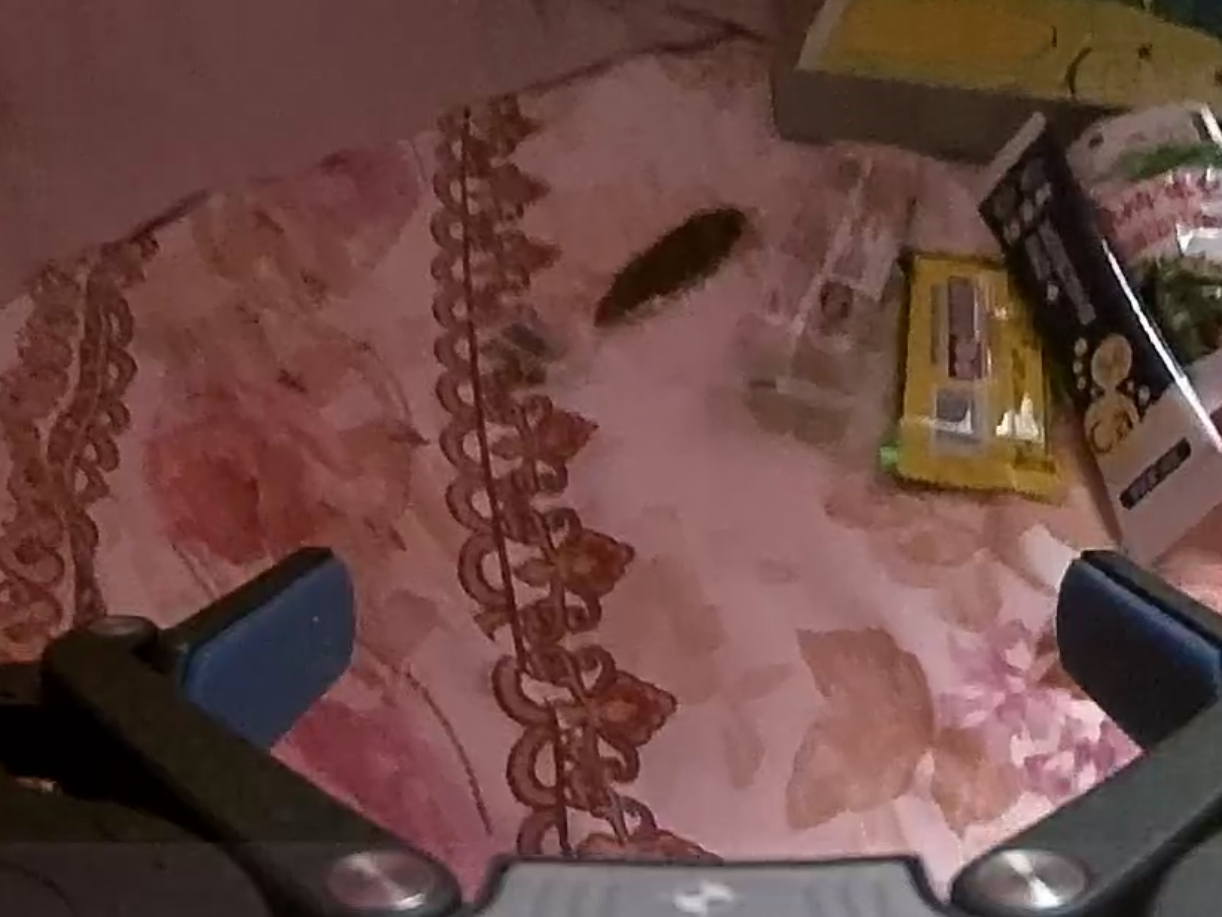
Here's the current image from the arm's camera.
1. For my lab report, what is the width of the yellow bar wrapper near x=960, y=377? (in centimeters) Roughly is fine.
5 centimeters.
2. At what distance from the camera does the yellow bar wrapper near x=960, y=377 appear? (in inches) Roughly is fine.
14 inches.
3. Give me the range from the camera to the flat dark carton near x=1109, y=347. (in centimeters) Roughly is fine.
33 centimeters.
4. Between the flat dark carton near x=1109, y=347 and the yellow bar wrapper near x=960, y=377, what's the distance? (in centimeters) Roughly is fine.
5 centimeters.
